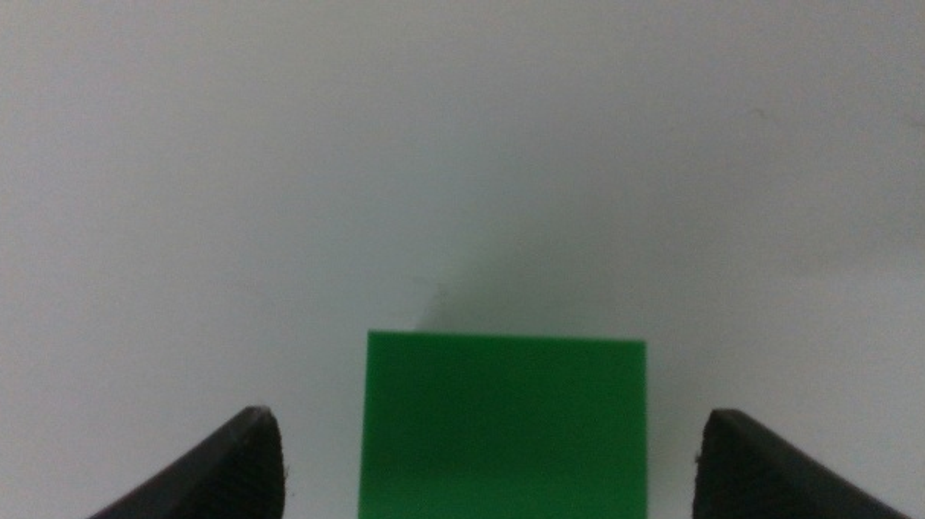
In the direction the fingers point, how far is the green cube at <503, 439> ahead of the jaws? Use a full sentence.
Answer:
In the pointing direction, the distance still to close between the jaws and the green cube at <503, 439> is 15mm.
